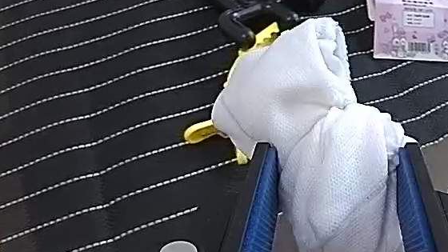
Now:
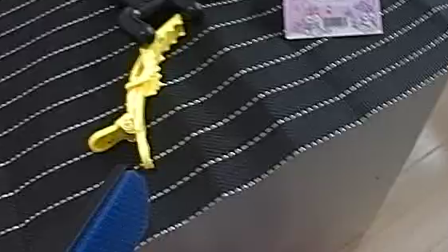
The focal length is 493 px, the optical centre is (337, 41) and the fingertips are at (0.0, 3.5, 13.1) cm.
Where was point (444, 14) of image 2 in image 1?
out of view
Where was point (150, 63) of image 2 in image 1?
[248, 65]
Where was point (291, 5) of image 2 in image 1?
[381, 26]
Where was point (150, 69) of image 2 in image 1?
[248, 70]
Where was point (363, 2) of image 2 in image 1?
[446, 31]
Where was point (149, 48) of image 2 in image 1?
[248, 51]
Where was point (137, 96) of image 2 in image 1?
[237, 95]
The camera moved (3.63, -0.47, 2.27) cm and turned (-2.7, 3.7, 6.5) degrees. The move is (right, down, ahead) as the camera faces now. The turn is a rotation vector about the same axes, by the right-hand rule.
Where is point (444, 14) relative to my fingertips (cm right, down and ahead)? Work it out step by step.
Match in image 1: out of view, so can't triangulate
Estimated depth ≈ 34.5 cm
Right of the camera = (x − centre x) × depth ÷ focal length = (444 − 337) × 34.5 ÷ 493 = 7.5 cm
Down from the camera = (y − centre y) × depth ÷ focal length = (14 − 41) × 34.5 ÷ 493 = -1.9 cm
Offset = (right, down, depth) − fingertips = (7.5, -1.9, 34.5) − (0.0, 3.5, 13.1) = (7.5, -5.4, 21.4) cm
Between the fingers? no
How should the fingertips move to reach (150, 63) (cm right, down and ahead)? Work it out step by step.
Match in image 1: (248, 65)
Lens distortion: too large to triangulate
Estimated depth ≈ 26.8 cm
Right of the camera ≈ -10.8 cm
Down from the camera ≈ 1.3 cm
Offset = (right, down, depth) − fingertips = (-10.8, 1.3, 26.8) − (0.0, 3.5, 13.1) = (-10.8, -2.2, 13.7) cm
Between the fingers? no
